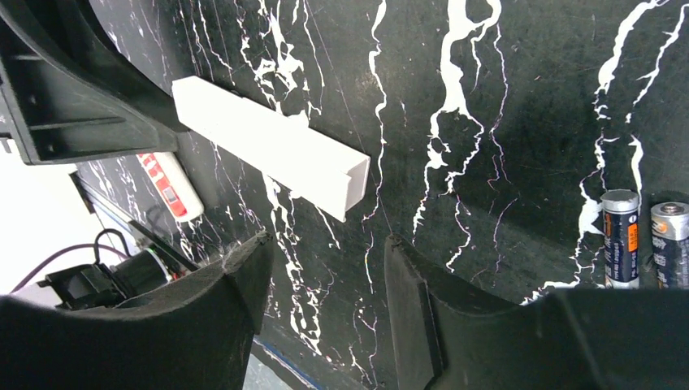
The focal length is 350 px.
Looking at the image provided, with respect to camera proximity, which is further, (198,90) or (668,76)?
(198,90)

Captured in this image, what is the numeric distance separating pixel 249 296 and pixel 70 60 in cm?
20.1

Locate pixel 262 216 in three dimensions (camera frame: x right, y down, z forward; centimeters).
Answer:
(-6.9, 1.5, 29.2)

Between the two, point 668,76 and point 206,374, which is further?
point 668,76

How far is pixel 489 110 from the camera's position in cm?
14.0

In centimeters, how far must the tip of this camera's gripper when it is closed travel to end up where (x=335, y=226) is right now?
8.7

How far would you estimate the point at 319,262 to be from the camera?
27.0 cm

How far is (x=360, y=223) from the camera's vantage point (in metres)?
0.219

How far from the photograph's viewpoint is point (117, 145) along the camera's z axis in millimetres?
234

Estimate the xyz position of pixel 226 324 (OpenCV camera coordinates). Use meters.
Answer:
(-0.030, 0.032, 0.089)

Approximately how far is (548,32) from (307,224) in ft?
0.608

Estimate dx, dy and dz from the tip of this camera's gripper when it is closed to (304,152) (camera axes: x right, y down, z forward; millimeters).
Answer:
(-15, -43, 44)

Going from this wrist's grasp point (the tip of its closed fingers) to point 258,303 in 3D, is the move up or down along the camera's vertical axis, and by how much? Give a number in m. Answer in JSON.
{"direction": "down", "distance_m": 0.020}

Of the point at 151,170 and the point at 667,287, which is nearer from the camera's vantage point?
the point at 667,287

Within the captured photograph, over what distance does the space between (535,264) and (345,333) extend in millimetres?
182

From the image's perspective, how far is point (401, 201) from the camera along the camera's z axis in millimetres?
190

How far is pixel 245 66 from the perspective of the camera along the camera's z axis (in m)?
0.219

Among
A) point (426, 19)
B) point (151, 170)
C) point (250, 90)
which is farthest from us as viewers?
point (151, 170)

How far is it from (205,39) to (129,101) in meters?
0.064

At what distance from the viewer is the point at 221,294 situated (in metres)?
0.087

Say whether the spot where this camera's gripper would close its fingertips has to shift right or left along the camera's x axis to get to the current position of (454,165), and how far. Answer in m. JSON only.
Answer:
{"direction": "right", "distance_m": 0.058}

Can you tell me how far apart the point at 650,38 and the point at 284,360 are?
0.427 m

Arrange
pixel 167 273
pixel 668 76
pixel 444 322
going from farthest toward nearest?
pixel 167 273 > pixel 668 76 > pixel 444 322

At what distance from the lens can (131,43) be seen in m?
0.296

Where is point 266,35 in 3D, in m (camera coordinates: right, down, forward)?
(-0.044, -0.091, 0.196)

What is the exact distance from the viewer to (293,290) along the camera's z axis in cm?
31.9

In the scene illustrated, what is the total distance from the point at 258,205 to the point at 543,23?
0.229 meters
